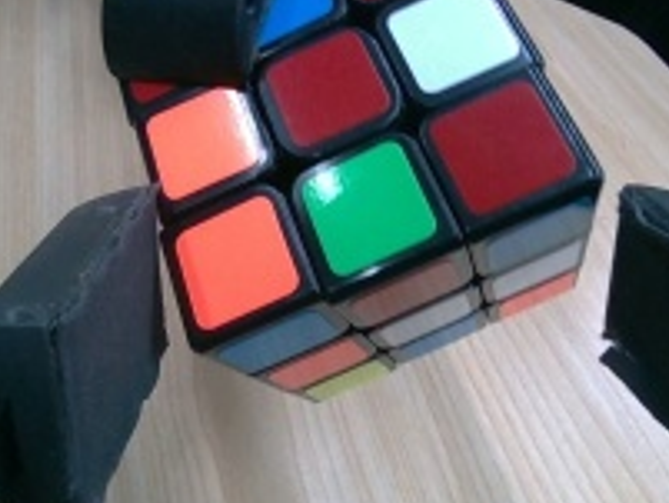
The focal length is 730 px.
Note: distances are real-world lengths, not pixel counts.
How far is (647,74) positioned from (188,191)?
0.543 meters

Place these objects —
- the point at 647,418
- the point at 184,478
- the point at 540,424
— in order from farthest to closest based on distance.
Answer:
the point at 647,418
the point at 540,424
the point at 184,478

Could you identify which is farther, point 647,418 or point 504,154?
point 647,418

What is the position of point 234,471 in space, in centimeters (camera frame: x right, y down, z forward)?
(-2.2, 4.7, 16.1)

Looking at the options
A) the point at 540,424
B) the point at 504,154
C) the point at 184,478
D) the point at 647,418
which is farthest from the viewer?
the point at 647,418

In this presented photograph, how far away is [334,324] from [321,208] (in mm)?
17

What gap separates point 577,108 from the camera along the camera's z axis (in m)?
0.427

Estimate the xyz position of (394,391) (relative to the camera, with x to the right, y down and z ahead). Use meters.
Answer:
(0.016, 0.038, 0.200)

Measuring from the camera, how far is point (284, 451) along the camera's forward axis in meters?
0.171

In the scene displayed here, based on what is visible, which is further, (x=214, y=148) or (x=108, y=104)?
(x=108, y=104)

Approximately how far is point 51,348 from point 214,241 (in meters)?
0.039

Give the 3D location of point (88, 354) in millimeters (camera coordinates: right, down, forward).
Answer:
(-23, 10, 70)

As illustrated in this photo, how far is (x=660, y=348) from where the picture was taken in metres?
0.085

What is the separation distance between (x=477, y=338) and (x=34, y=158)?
0.468 ft

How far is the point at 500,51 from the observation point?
96 millimetres

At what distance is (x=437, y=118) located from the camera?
0.096 metres

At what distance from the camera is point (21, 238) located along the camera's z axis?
17.5 cm

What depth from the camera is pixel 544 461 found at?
21.0cm

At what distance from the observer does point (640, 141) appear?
441 millimetres

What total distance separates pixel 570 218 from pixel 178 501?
0.102 m

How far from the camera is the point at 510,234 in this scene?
0.095 metres

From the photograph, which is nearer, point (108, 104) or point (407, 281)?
point (407, 281)

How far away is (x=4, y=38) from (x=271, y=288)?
6.94 inches
